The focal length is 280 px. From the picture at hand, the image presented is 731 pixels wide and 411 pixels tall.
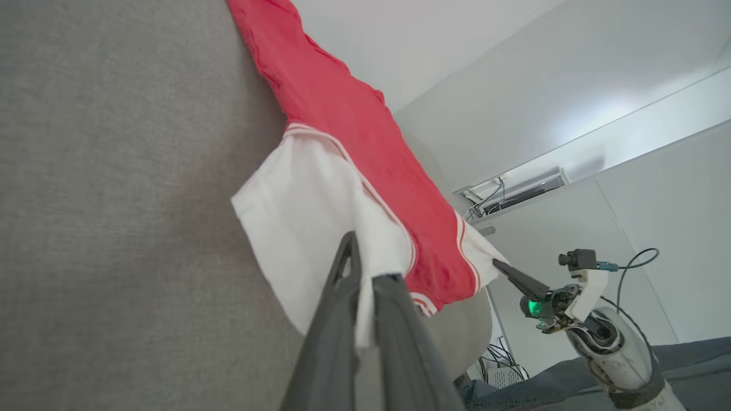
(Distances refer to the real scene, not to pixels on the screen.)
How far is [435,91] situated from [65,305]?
835 mm

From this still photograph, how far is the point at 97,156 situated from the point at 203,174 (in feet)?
0.17

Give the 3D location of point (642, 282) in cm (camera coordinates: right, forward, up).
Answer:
(115.4, 111.9, -34.7)

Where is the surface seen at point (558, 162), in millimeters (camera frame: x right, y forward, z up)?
(1250, 1795, 231)

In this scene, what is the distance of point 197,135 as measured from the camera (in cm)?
18.6

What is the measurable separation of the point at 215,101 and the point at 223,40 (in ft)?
0.23

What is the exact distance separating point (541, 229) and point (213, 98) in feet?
5.05

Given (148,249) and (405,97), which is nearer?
(148,249)

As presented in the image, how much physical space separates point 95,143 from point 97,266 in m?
0.06

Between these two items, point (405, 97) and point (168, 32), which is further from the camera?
point (405, 97)

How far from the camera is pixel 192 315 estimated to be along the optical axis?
0.501 ft

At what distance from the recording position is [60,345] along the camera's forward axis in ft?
0.37

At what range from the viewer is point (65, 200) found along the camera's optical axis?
126 millimetres

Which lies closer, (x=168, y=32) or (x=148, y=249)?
(x=148, y=249)

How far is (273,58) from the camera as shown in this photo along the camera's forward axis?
26.1cm

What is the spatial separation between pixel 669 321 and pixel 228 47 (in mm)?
1664

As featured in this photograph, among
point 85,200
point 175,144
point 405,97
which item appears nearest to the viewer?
point 85,200

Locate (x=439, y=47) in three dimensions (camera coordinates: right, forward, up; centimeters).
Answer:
(17.8, 66.1, 35.9)

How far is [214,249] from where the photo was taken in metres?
0.17

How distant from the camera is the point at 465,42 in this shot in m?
0.67

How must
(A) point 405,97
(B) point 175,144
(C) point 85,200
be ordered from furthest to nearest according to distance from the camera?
(A) point 405,97
(B) point 175,144
(C) point 85,200

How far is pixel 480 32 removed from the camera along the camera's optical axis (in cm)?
64.5

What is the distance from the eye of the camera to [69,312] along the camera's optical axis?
0.12m
